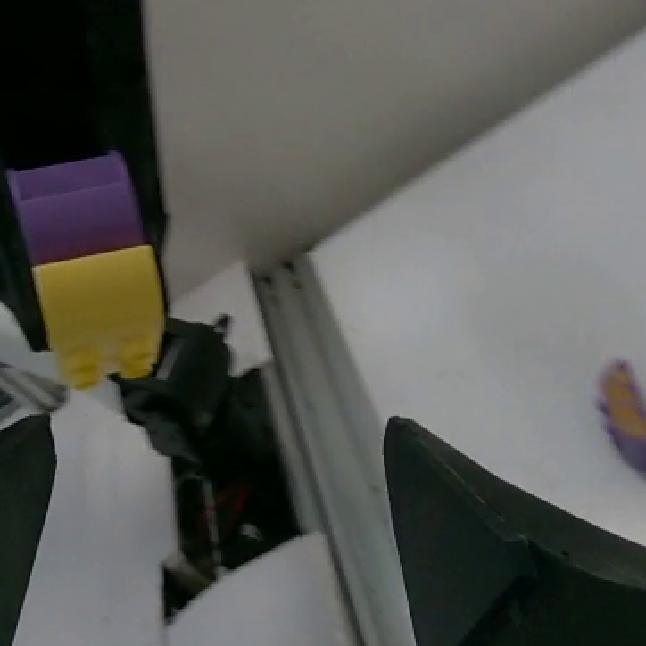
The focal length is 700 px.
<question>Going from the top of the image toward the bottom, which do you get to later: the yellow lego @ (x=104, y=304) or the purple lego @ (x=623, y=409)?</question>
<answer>The purple lego.</answer>
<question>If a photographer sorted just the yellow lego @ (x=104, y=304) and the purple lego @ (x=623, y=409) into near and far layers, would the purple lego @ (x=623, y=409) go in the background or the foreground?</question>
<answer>The background.</answer>
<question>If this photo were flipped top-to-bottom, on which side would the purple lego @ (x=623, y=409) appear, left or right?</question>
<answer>Right.</answer>
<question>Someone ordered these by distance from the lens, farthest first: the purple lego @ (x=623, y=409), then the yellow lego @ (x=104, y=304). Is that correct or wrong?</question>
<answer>Correct.</answer>
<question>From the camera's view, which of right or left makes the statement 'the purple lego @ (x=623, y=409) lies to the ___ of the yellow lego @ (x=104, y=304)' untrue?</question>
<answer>Left.</answer>
